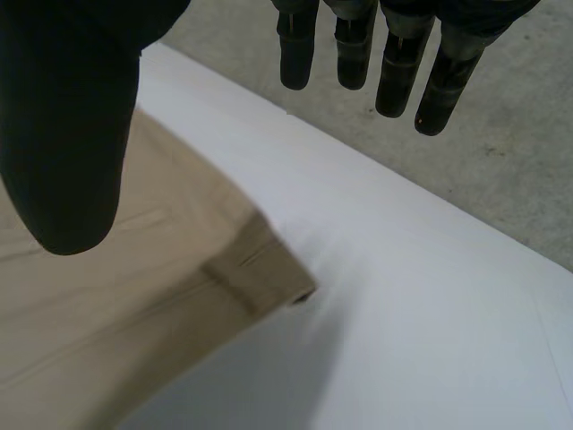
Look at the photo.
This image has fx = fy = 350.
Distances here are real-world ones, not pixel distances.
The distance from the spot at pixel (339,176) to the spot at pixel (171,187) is 26.9 centimeters.
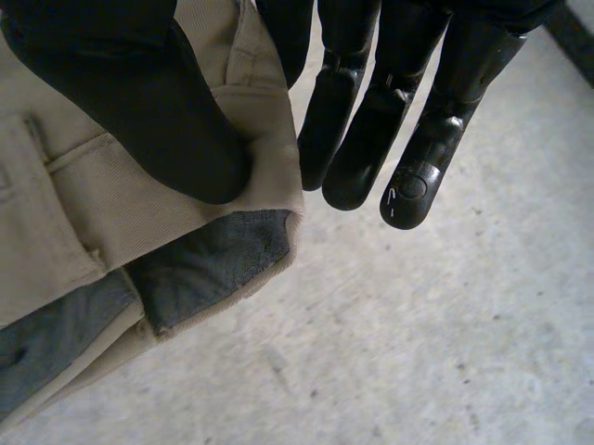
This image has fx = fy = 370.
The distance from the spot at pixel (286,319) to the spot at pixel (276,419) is 13.0 centimeters.
